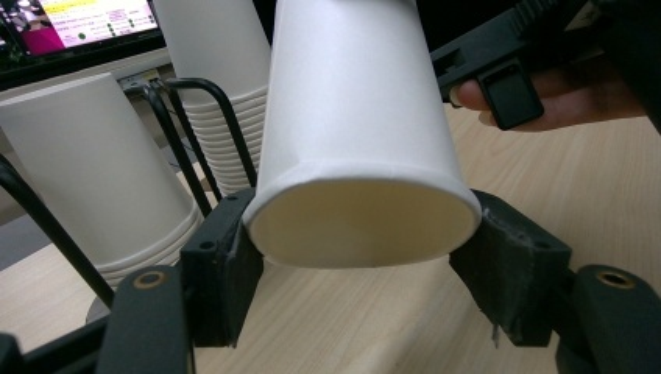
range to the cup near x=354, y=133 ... 63 mm
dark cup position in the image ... not in this picture
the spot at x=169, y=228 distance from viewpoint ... 192 mm
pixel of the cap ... not visible
